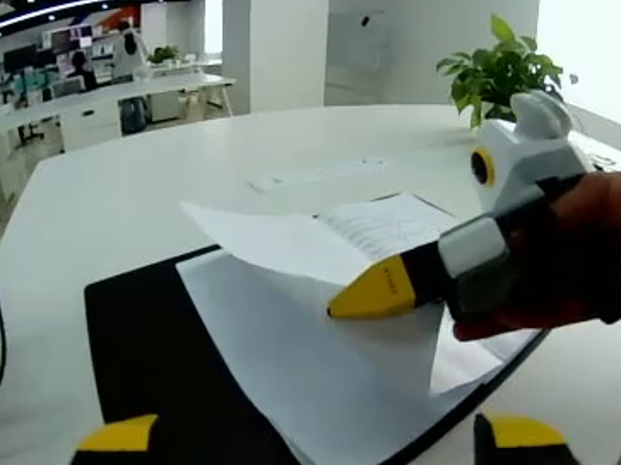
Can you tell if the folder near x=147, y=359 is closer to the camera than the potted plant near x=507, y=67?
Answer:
Yes.
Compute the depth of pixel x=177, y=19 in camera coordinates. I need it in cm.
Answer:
That's 612.0 cm.
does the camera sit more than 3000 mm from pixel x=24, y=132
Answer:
Yes.
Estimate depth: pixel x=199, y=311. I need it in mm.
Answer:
Around 324 mm.
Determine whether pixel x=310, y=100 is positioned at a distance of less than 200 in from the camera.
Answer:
Yes.
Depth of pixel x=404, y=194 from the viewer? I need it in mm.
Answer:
It's about 565 mm away.
